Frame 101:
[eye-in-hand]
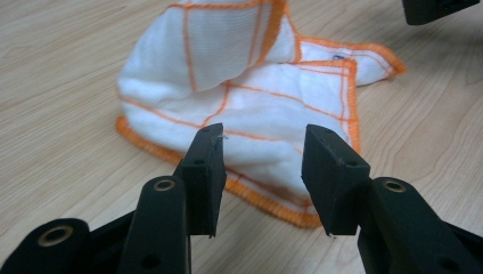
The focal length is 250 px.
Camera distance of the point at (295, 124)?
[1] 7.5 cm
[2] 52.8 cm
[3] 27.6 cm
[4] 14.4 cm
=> [4] 14.4 cm
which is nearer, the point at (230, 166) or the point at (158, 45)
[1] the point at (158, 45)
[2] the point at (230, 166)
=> [1] the point at (158, 45)
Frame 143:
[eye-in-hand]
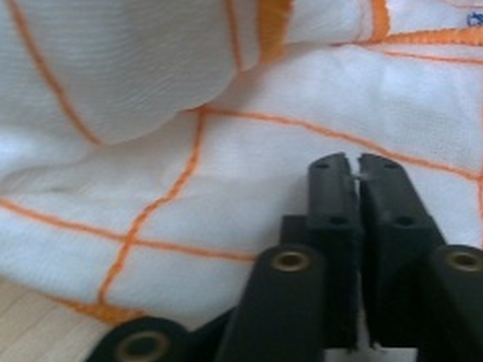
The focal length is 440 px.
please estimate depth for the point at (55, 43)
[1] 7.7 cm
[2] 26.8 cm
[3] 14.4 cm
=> [1] 7.7 cm
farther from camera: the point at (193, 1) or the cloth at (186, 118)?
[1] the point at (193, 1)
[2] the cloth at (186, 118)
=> [2] the cloth at (186, 118)
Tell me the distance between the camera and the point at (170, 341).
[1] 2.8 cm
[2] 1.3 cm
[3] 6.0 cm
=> [3] 6.0 cm
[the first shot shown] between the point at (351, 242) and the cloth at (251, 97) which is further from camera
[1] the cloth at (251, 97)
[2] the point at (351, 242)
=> [1] the cloth at (251, 97)
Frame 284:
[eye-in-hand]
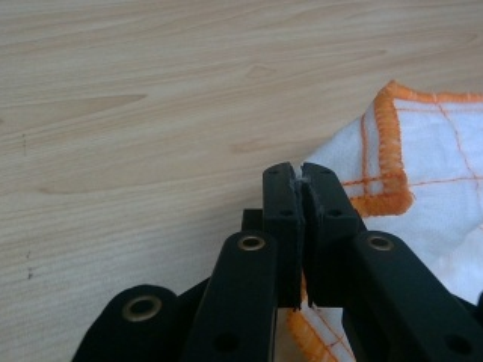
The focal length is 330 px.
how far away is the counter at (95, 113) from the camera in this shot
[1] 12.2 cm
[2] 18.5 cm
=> [2] 18.5 cm
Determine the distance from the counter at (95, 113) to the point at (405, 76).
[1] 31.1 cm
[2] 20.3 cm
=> [2] 20.3 cm
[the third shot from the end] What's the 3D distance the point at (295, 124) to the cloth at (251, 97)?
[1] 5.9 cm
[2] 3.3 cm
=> [2] 3.3 cm
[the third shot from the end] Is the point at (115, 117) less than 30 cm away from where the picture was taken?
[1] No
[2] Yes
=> [2] Yes
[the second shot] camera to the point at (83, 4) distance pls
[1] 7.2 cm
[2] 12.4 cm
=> [1] 7.2 cm
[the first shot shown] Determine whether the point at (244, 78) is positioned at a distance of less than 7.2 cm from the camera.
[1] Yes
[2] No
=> [2] No
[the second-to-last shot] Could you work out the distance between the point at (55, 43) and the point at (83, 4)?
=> 0.9 cm
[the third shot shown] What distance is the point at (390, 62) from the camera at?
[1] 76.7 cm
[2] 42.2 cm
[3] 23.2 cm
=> [3] 23.2 cm
